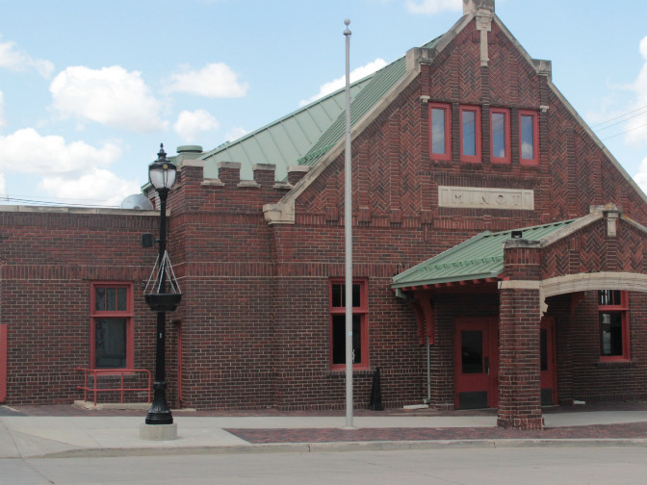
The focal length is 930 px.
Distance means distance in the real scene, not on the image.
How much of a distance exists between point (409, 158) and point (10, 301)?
9.77m

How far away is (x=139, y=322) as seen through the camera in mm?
22122

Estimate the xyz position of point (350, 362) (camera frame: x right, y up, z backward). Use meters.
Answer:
(0.52, -2.26, -17.47)

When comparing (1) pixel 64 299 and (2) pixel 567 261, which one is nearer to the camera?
(2) pixel 567 261

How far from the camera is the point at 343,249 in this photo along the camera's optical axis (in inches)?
852

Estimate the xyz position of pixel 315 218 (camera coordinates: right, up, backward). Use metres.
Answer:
(-0.18, 0.54, -21.48)

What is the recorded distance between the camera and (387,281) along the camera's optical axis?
21.9m

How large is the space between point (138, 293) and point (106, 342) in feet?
4.43

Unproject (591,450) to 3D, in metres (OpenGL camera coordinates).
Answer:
(4.71, -3.66, -16.01)

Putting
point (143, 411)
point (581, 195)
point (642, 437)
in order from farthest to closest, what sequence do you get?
point (581, 195)
point (143, 411)
point (642, 437)

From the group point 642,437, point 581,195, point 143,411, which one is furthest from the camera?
point 581,195

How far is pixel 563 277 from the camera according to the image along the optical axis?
17.8m

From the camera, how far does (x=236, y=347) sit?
69.0 feet

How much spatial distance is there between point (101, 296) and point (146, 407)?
299 centimetres

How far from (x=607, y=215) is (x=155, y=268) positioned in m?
10.0

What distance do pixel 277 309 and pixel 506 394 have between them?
5843 mm

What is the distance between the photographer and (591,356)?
77.0 ft

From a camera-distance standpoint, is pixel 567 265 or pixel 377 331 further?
pixel 377 331

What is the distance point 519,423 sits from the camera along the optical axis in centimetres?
1754

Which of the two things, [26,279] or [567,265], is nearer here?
[567,265]

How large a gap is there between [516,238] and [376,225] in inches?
196

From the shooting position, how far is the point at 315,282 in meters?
21.4

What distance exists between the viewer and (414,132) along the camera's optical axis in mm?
22549
